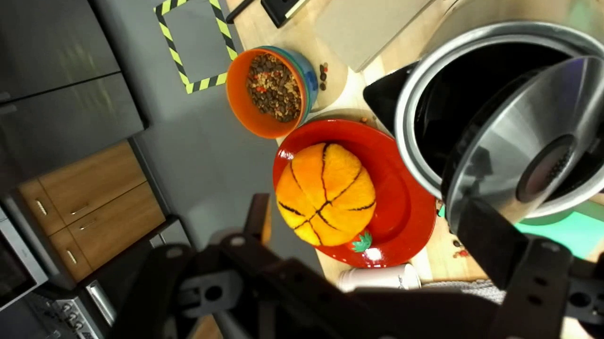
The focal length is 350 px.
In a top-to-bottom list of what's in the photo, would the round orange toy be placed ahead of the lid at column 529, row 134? No.
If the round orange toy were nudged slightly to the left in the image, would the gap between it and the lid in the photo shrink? No.
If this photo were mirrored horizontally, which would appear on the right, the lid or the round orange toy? The round orange toy.
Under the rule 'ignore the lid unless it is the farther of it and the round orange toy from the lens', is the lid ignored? Yes.
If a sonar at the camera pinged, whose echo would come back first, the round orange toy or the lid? The lid.
